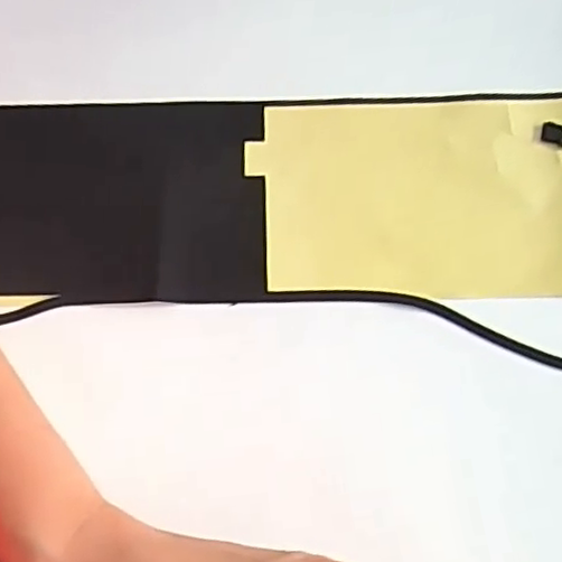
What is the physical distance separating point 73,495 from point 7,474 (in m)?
0.022

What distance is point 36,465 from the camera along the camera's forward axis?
9.05 inches

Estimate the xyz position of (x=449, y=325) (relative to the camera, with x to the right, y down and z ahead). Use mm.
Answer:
(74, 20, 327)

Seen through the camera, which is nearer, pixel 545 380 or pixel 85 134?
pixel 545 380

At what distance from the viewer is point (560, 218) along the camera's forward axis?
0.348 meters

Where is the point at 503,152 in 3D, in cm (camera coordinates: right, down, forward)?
(10.6, -6.1, 36.2)

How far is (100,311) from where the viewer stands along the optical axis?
0.324m

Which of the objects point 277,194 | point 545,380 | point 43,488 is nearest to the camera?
point 43,488

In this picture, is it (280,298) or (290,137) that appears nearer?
(280,298)

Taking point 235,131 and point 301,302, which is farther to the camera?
point 235,131

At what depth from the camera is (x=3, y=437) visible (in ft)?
0.763

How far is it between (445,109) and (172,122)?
13.6 cm

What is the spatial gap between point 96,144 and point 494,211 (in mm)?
196

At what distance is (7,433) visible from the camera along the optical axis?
234mm

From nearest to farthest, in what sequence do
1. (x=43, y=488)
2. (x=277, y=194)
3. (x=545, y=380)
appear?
(x=43, y=488) → (x=545, y=380) → (x=277, y=194)

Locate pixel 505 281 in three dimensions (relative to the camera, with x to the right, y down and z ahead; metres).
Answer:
(0.101, 0.001, 0.335)

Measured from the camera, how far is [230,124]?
1.217 feet

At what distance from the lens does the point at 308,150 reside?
0.363 meters

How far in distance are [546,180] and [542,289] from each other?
5.7 cm

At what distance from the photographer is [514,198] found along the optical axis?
0.351 metres

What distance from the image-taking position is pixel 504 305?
33.0cm

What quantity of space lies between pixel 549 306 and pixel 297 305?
0.111 meters
